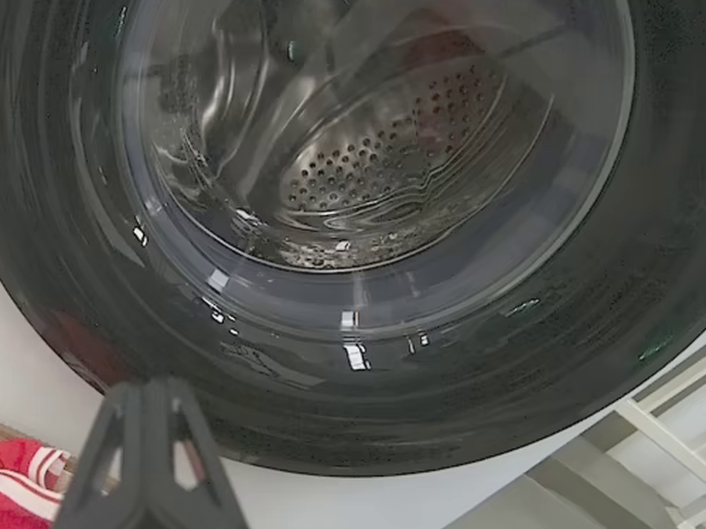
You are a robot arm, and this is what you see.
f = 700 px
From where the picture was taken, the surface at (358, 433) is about 0.454 meters away.
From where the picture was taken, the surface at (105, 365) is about 0.409 meters away.
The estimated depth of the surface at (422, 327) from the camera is 0.472 meters.
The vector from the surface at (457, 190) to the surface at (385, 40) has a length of 0.108 meters.
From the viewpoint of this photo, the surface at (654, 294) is 0.441 meters away.
